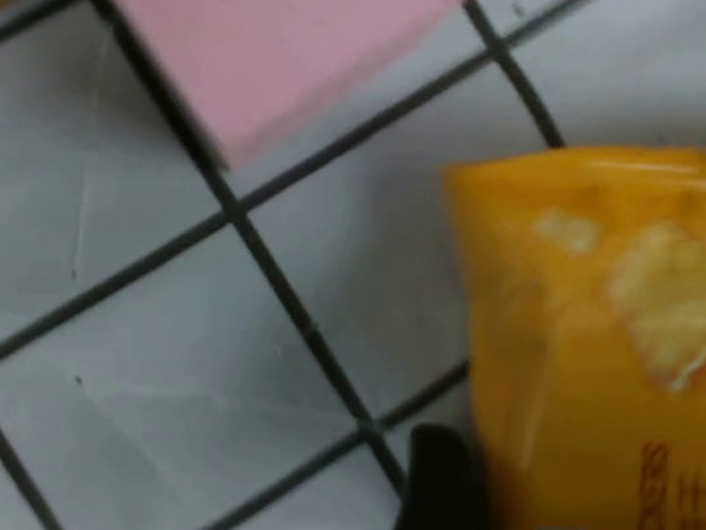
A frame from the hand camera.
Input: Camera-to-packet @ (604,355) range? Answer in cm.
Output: 10.4 cm
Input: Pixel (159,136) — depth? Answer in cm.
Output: 13.2 cm
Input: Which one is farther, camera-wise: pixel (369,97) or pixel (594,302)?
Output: pixel (369,97)
